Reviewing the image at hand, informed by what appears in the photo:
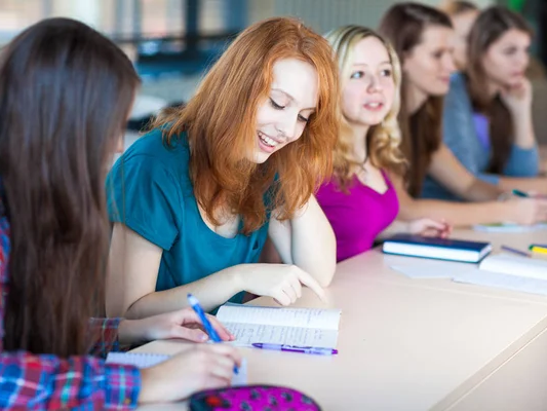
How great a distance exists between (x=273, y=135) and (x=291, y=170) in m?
0.18

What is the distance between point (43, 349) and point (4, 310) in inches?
3.3

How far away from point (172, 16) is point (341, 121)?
272 centimetres

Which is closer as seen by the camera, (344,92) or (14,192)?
(14,192)

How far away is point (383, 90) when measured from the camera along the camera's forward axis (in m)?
2.33

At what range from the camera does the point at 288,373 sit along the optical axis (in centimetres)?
141

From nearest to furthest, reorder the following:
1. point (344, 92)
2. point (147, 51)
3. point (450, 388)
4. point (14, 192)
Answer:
point (14, 192), point (450, 388), point (344, 92), point (147, 51)

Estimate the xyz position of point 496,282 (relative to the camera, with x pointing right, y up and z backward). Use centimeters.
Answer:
(53, -18, -204)

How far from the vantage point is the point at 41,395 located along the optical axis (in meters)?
1.09

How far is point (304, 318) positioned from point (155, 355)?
1.19 ft

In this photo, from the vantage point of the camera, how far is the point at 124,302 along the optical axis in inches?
67.3

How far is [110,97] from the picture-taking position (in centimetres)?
114

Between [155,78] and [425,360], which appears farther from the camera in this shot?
[155,78]

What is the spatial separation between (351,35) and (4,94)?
1372 mm

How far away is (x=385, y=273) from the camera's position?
82.7 inches

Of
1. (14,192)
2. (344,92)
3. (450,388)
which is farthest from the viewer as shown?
(344,92)

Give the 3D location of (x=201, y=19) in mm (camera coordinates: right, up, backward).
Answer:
(-421, 1093, -5023)

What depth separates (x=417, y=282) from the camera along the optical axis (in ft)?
6.68

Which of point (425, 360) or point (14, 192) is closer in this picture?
point (14, 192)

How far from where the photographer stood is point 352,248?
2.39 meters

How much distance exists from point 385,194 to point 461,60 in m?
1.62

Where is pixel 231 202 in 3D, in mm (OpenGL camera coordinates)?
(-90, 6, -1839)

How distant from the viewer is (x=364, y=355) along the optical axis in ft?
4.95
